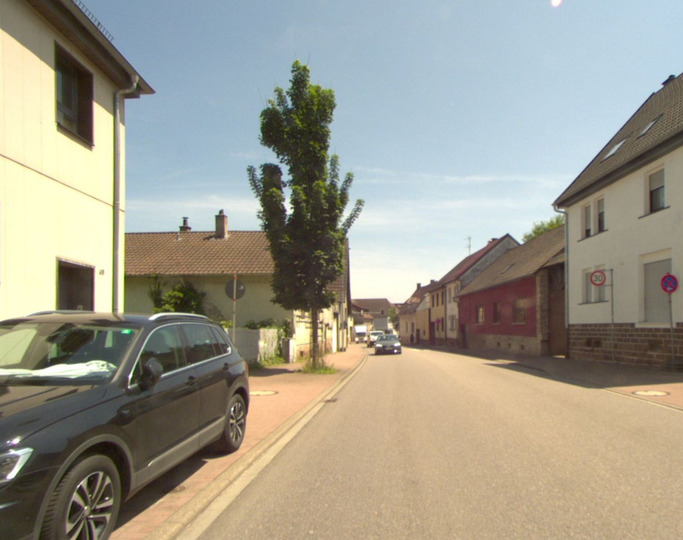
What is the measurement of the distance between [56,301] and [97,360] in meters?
3.42

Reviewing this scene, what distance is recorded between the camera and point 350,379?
15.0 meters

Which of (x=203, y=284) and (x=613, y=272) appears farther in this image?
(x=203, y=284)

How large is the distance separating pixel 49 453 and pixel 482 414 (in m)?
6.96

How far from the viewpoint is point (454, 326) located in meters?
44.0

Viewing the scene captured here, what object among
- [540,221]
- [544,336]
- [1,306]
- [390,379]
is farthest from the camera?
[540,221]

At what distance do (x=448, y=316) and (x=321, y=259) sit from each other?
3370 cm

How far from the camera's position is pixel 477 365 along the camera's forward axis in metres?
19.9

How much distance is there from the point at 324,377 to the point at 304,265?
11.9ft

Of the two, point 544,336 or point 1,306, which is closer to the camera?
point 1,306

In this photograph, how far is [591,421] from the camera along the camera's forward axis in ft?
24.2

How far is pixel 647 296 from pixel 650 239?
6.38ft

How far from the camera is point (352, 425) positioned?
7.71m

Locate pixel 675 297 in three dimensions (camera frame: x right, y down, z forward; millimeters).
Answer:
(10048, 761, 12693)

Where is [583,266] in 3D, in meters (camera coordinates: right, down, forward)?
(10.47, -0.16, 18.87)

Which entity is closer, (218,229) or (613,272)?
(613,272)

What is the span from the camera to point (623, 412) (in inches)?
316

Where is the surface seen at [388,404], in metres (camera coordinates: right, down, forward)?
(1.05, 2.88, 9.63)

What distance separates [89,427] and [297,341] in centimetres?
1832

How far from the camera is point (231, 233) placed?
25.8 meters

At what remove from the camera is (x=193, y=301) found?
2086 cm

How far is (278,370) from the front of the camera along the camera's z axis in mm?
17210

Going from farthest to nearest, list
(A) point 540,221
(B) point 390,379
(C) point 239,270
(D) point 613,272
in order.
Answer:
(A) point 540,221 > (C) point 239,270 > (D) point 613,272 > (B) point 390,379
